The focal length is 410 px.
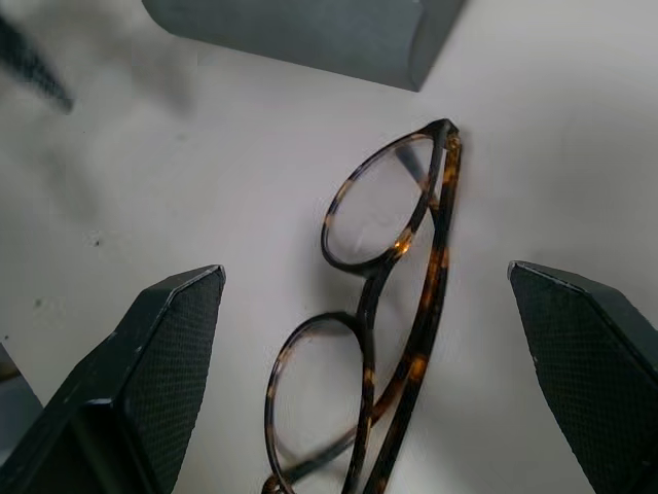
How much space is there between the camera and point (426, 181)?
14.3 cm

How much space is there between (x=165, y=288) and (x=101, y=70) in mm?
218

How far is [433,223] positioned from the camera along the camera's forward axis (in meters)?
0.14

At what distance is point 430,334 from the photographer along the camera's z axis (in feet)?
0.41

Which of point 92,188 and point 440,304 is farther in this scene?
point 92,188

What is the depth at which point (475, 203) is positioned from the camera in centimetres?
13.6

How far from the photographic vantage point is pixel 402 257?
137 mm

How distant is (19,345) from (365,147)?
175mm

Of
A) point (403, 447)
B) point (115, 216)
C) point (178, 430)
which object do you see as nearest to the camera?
point (178, 430)

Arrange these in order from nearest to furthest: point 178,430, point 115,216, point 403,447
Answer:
point 178,430
point 403,447
point 115,216

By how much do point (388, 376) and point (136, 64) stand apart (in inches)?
8.48

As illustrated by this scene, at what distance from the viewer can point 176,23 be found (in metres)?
0.21

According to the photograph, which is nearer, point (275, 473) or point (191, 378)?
point (191, 378)

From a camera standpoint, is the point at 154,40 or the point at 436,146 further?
the point at 154,40

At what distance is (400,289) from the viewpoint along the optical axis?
134mm

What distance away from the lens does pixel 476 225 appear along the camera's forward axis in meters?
0.13

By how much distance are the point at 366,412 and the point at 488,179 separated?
0.281 feet

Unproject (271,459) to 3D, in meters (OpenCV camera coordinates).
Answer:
(-0.016, 0.067, 0.127)

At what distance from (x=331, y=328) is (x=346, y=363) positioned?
0.041 ft

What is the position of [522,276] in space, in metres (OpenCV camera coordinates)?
(0.047, 0.007, 0.094)

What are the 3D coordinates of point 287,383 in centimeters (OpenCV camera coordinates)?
(-1.2, 4.6, 13.6)

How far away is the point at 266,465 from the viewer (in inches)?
5.07

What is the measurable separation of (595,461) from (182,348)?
74 mm
